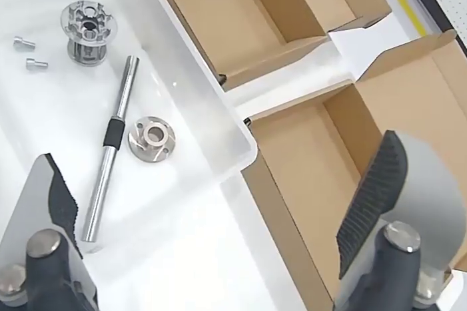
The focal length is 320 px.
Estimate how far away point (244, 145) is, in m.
0.331
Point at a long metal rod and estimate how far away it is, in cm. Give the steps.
Position in the image: (115, 130)
Opposite edges: (85, 249), (134, 56)
Apparent size = sqrt((134 - 85)**2 + (249 - 56)**2) = 199 px
Real size ~ 21.8 cm
Depth = focal length * real size / apparent size = 320 * 21.8 / 199 = 35.1 cm
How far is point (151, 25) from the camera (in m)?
0.384
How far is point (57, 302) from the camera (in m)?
0.069
